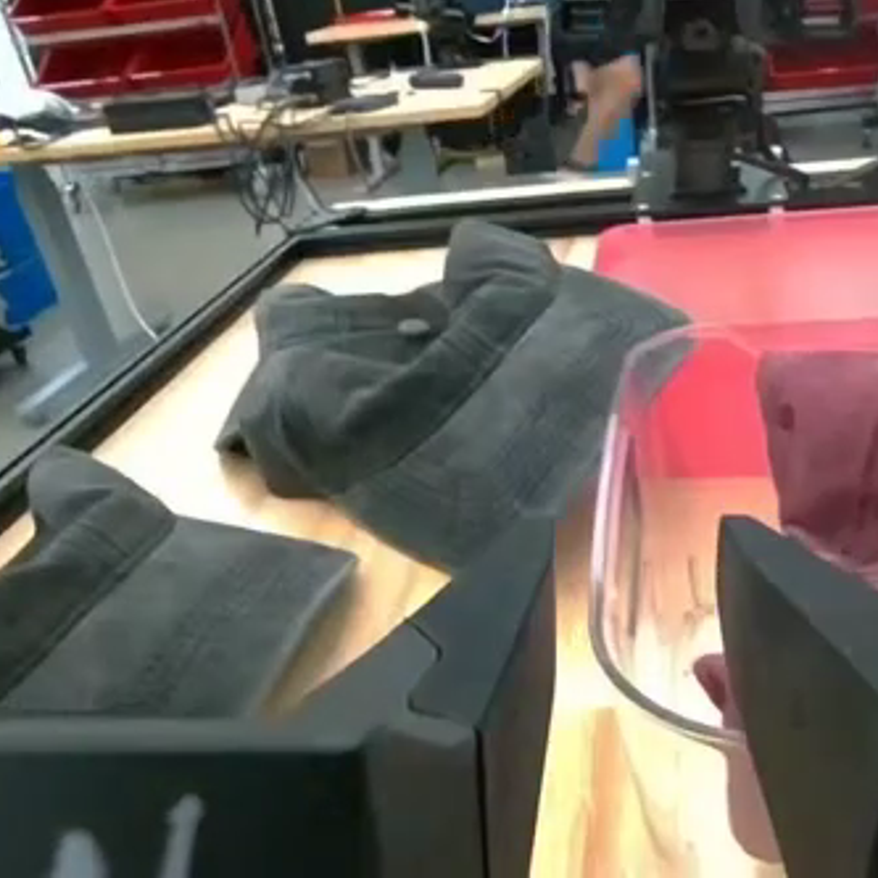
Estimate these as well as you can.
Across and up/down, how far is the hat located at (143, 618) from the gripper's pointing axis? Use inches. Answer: left 6.2, down 4.5
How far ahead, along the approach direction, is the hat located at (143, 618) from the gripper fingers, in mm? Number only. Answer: 157
